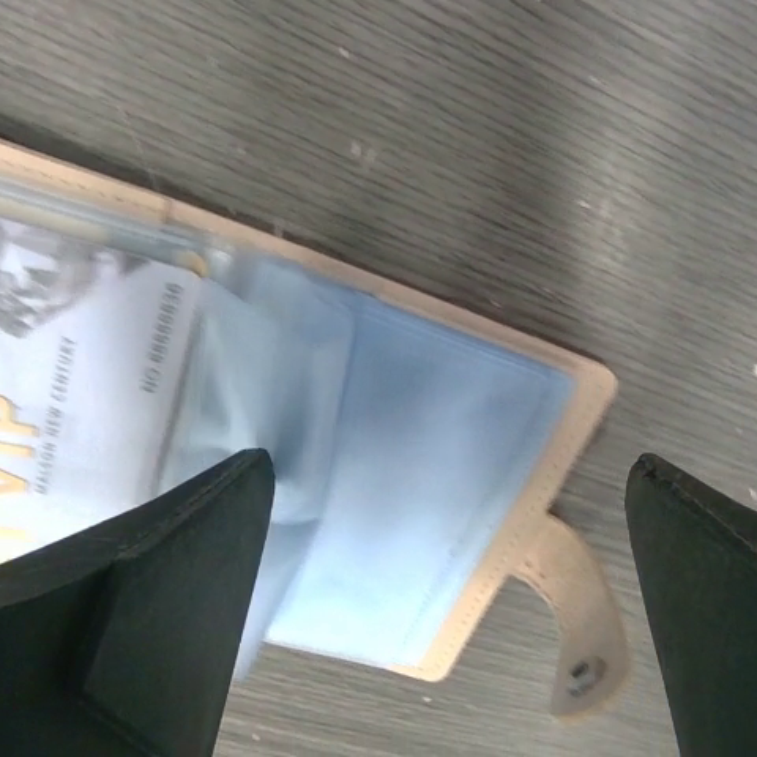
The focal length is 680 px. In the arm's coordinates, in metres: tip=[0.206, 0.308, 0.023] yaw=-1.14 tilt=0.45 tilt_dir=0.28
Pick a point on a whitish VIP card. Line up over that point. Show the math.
Whitish VIP card: pixel (18, 324)
Where the gripper would land: (441, 445)
Offset right in the picture ≈ -0.083 m
Offset up in the picture ≈ 0.034 m
Picture right, in the arm's axes = (cos(yaw), sin(yaw)) = (cos(-1.14), sin(-1.14)) = (0.418, -0.909)
Picture up, in the arm's axes = (-sin(yaw), cos(yaw)) = (0.909, 0.418)
Move = offset right × picture right + offset up × picture up = -0.083 × (0.418, -0.909) + 0.034 × (0.909, 0.418) = (-0.004, 0.090) m
New position = tip + move = (0.206, 0.308) + (-0.004, 0.090) = (0.202, 0.398) m
Length of the move = √((-0.004)² + 0.090²) = 0.090 m
Lined up to begin with (within 0.02 m)? 0.090 ≥ 0.02, so no
